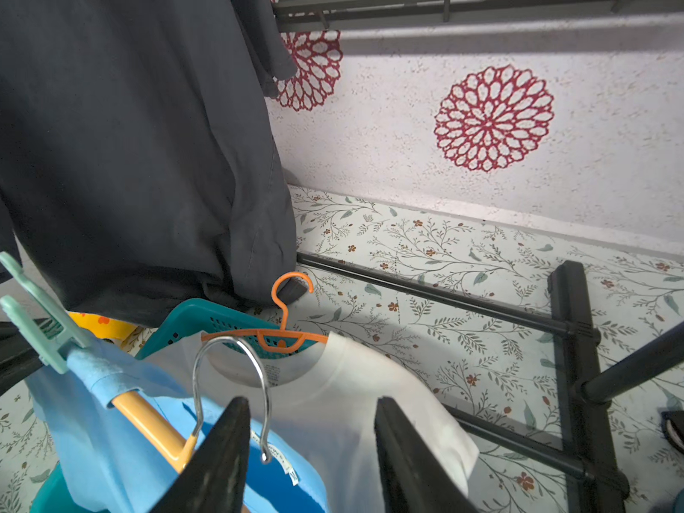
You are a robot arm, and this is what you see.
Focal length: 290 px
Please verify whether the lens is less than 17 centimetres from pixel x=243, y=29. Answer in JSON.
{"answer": false}
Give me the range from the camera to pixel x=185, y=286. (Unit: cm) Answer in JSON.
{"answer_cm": 42.8}
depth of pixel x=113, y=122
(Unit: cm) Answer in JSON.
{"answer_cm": 26.4}
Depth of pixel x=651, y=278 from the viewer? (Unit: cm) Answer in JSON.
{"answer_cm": 49.5}
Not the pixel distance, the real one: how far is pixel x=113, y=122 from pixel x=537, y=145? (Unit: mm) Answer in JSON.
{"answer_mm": 602}
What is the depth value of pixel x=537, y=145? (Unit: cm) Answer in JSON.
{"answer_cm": 50.6}
